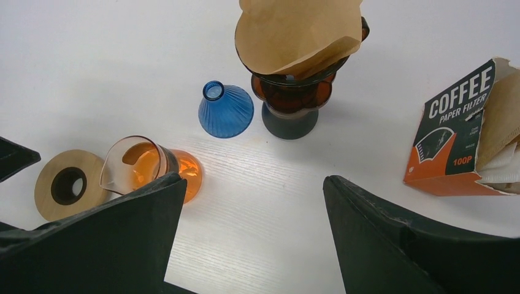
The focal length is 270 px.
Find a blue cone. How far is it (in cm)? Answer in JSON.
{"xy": [226, 108], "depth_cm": 40.0}
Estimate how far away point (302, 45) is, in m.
0.275
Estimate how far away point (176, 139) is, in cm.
44.6
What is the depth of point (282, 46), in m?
0.278
